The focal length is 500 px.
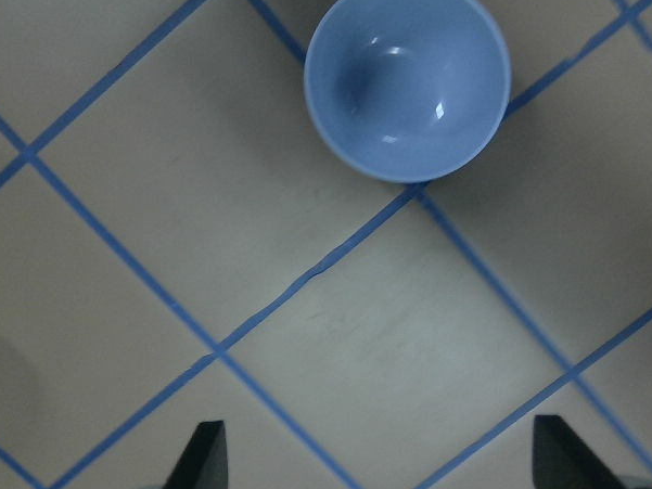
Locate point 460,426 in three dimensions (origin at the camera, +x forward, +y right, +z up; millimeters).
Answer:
(486, 131, -178)

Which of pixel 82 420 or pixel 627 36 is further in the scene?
pixel 82 420

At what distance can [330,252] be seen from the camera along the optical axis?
1.502 ft

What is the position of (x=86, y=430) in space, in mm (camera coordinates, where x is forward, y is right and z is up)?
(486, -230, -179)

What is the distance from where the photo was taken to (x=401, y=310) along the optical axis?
467mm

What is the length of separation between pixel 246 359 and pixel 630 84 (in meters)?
0.424

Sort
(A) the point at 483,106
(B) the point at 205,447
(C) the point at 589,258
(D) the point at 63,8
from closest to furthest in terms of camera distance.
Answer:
1. (B) the point at 205,447
2. (A) the point at 483,106
3. (D) the point at 63,8
4. (C) the point at 589,258

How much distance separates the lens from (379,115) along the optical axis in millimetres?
430

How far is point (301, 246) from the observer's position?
45.6 cm

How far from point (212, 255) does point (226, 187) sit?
0.063m

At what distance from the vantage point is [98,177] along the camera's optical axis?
1.467 feet

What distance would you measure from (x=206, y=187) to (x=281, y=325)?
144 mm

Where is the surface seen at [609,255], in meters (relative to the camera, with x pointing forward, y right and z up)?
(0.459, 0.261, -0.010)

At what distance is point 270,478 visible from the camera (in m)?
0.494

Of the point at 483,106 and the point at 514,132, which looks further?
the point at 514,132

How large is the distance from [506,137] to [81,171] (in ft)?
1.228

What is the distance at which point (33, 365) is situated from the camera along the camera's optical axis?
0.475 m

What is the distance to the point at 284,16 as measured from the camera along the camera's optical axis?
0.426 metres

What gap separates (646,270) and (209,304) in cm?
40.6

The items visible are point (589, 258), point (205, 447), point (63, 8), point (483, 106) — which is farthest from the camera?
point (589, 258)

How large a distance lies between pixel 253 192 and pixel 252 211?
0.017m

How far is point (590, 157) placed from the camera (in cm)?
44.5

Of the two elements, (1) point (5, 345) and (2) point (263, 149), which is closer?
(2) point (263, 149)
